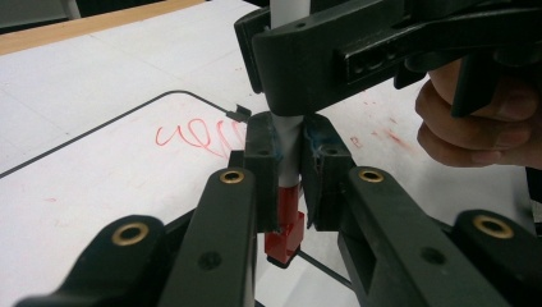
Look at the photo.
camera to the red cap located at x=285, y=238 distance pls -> 99 millimeters.
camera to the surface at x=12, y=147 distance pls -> 200 millimeters.
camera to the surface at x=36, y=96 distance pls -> 245 millimeters.
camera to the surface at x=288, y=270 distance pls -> 159 millimeters.
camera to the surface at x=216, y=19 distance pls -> 442 millimeters.
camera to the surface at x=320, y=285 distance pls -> 155 millimeters.
